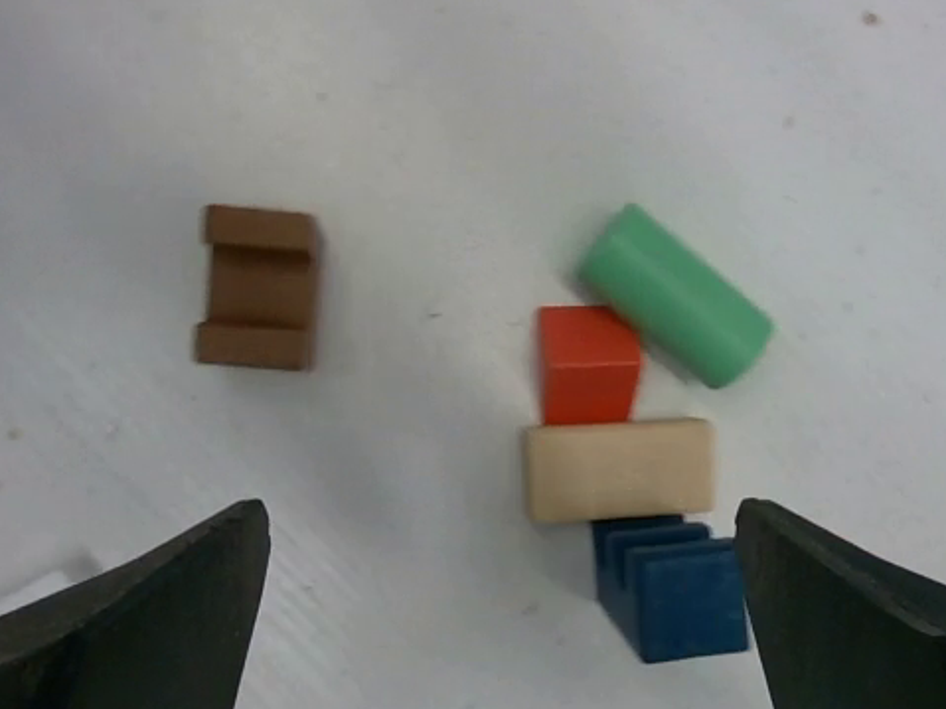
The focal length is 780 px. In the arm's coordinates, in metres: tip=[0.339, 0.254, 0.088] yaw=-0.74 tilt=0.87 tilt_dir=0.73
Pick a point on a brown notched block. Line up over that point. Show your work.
Brown notched block: pixel (267, 253)
Going straight down, the gripper lands at: (473, 457)
Gap right in the image ≈ -0.060 m
Gap up in the image ≈ 0.061 m
Image right, in the arm's axes = (cos(yaw), sin(yaw)) = (cos(-0.74), sin(-0.74)) = (0.738, -0.674)
Image up, in the arm's axes = (-sin(yaw), cos(yaw)) = (0.674, 0.738)
Move = gap right × image right + gap up × image up = -0.060 × (0.738, -0.674) + 0.061 × (0.674, 0.738) = (-0.003, 0.085) m
Target = tip + move = (0.339, 0.254) + (-0.003, 0.085) = (0.336, 0.339) m
Distance to move = √((-0.003)² + 0.085²) = 0.085 m
Lined up before moving (within 0.02 m)? 0.085 ≥ 0.02, so no
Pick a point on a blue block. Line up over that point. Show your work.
Blue block: pixel (670, 581)
Going straight down, the gripper lands at: (473, 457)
Gap right in the image ≈ 0.047 m
Gap up in the image ≈ -0.028 m
Image right, in the arm's axes = (cos(yaw), sin(yaw)) = (cos(-0.74), sin(-0.74)) = (0.738, -0.674)
Image up, in the arm's axes = (-sin(yaw), cos(yaw)) = (0.674, 0.738)
Move = gap right × image right + gap up × image up = 0.047 × (0.738, -0.674) + (-0.028) × (0.674, 0.738) = (0.016, -0.052) m
Target = tip + move = (0.339, 0.254) + (0.016, -0.052) = (0.355, 0.202) m
Distance to move = √(0.016² + (-0.052)²) = 0.054 m
Lined up before moving (within 0.02 m)? 0.054 ≥ 0.02, so no
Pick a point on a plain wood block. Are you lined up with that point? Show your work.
Plain wood block: pixel (613, 471)
Going straight down, the gripper lands at: (473, 457)
Gap right in the image ≈ 0.042 m
Gap up in the image ≈ -0.003 m
Image right, in the arm's axes = (cos(yaw), sin(yaw)) = (cos(-0.74), sin(-0.74)) = (0.738, -0.674)
Image up, in the arm's axes = (-sin(yaw), cos(yaw)) = (0.674, 0.738)
Move = gap right × image right + gap up × image up = 0.042 × (0.738, -0.674) + (-0.003) × (0.674, 0.738) = (0.029, -0.031) m
Target = tip + move = (0.339, 0.254) + (0.029, -0.031) = (0.368, 0.223) m
Distance to move = √(0.029² + (-0.031)²) = 0.042 m
Lined up (within 0.02 m)? 0.042 ≥ 0.02, so no
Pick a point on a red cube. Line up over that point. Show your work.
Red cube: pixel (591, 354)
Going straight down, the gripper lands at: (473, 457)
Gap right in the image ≈ 0.035 m
Gap up in the image ≈ 0.032 m
Image right, in the arm's axes = (cos(yaw), sin(yaw)) = (cos(-0.74), sin(-0.74)) = (0.738, -0.674)
Image up, in the arm's axes = (-sin(yaw), cos(yaw)) = (0.674, 0.738)
Move = gap right × image right + gap up × image up = 0.035 × (0.738, -0.674) + 0.032 × (0.674, 0.738) = (0.047, 0.000) m
Target = tip + move = (0.339, 0.254) + (0.047, 0.000) = (0.386, 0.254) m
Distance to move = √(0.047² + 0.000²) = 0.047 m
Lined up before moving (within 0.02 m)? 0.047 ≥ 0.02, so no
